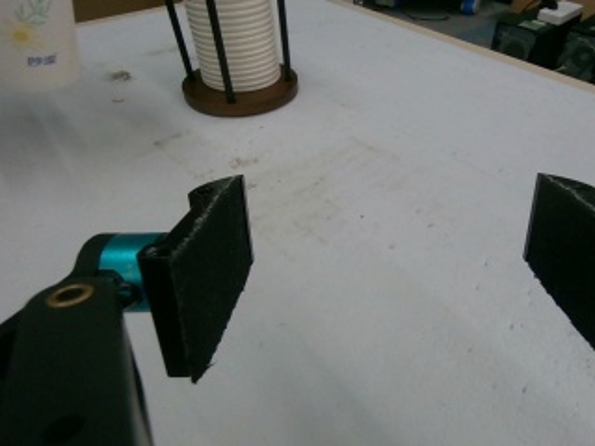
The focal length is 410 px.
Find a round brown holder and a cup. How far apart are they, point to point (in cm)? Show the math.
Round brown holder: pixel (253, 103), depth ~ 35.0 cm
Cup: pixel (19, 32), depth ~ 22.6 cm
Difference in the image plane ~ 10.0 cm
Depth difference = 35.0 - 22.6 = 12.4 cm
Total distance = sqrt(difference in the image plane**2 + depth difference**2) = sqrt(10.0**2 + 12.4**2) = 15.9 cm
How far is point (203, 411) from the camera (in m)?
0.172
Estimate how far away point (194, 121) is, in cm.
34.5
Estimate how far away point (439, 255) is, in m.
0.241
